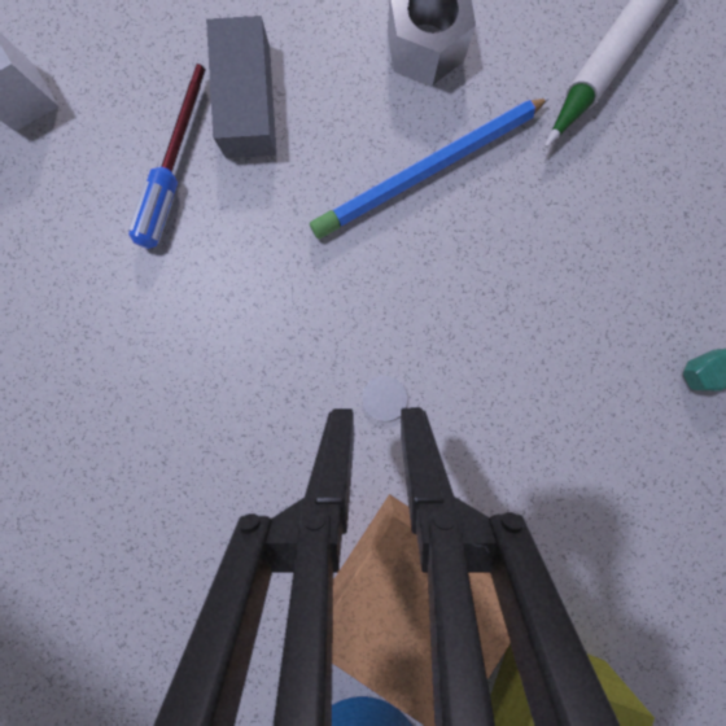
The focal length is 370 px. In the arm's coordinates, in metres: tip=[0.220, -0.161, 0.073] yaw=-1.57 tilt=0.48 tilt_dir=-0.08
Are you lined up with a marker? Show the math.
Marker: pixel (606, 62)
Where the gripper would land: (372, 409)
Offset right in the picture: about 0.117 m
Offset up in the picture: about 0.169 m
Picture right, in the arm's axes = (cos(yaw), sin(yaw)) = (cos(-1.57), sin(-1.57)) = (0.001, -1.000)
Picture up, in the arm's axes = (-sin(yaw), cos(yaw)) = (1.000, 0.001)
Move = offset right * picture right + offset up * picture up = 0.117 * (0.001, -1.000) + 0.169 * (1.000, 0.001) = (0.169, -0.117) m
Goal = tip + move = (0.220, -0.161) + (0.169, -0.117) = (0.389, -0.278) m
Distance to move = sqrt(0.169^2 + (-0.117)^2) = 0.206 m
Lined up (within 0.02 m)? 0.206 >= 0.02, so no
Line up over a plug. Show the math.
Plug: pixel (707, 371)
Where the gripper would land: (372, 409)
Offset right in the picture: about 0.162 m
Offset up in the picture: about 0.017 m
Picture right, in the arm's axes = (cos(yaw), sin(yaw)) = (cos(-1.57), sin(-1.57)) = (0.001, -1.000)
Picture up, in the arm's axes = (-sin(yaw), cos(yaw)) = (1.000, 0.001)
Move = offset right * picture right + offset up * picture up = 0.162 * (0.001, -1.000) + 0.017 * (1.000, 0.001) = (0.017, -0.162) m
Goal = tip + move = (0.220, -0.161) + (0.017, -0.162) = (0.237, -0.323) m
Distance to move = sqrt(0.017^2 + (-0.162)^2) = 0.163 m
Lined up before moving (within 0.02 m)? 0.163 >= 0.02, so no
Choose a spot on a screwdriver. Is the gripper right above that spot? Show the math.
Screwdriver: pixel (162, 178)
Where the gripper would land: (372, 409)
Offset right in the picture: about -0.102 m
Offset up in the picture: about 0.116 m
Picture right, in the arm's axes = (cos(yaw), sin(yaw)) = (cos(-1.57), sin(-1.57)) = (0.001, -1.000)
Picture up, in the arm's axes = (-sin(yaw), cos(yaw)) = (1.000, 0.001)
Move = offset right * picture right + offset up * picture up = -0.102 * (0.001, -1.000) + 0.116 * (1.000, 0.001) = (0.116, 0.102) m
Goal = tip + move = (0.220, -0.161) + (0.116, 0.102) = (0.336, -0.059) m
Distance to move = sqrt(0.116^2 + 0.102^2) = 0.154 m
Lined up (within 0.02 m)? 0.154 >= 0.02, so no
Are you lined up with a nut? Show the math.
Nut: pixel (425, 48)
Where the gripper would land: (372, 409)
Offset right in the picture: about 0.027 m
Offset up in the picture: about 0.174 m
Picture right, in the arm's axes = (cos(yaw), sin(yaw)) = (cos(-1.57), sin(-1.57)) = (0.001, -1.000)
Picture up, in the arm's axes = (-sin(yaw), cos(yaw)) = (1.000, 0.001)
Move = offset right * picture right + offset up * picture up = 0.027 * (0.001, -1.000) + 0.174 * (1.000, 0.001) = (0.174, -0.027) m
Goal = tip + move = (0.220, -0.161) + (0.174, -0.027) = (0.394, -0.188) m
Distance to move = sqrt(0.174^2 + (-0.027)^2) = 0.176 m
Lined up (within 0.02 m)? 0.176 >= 0.02, so no
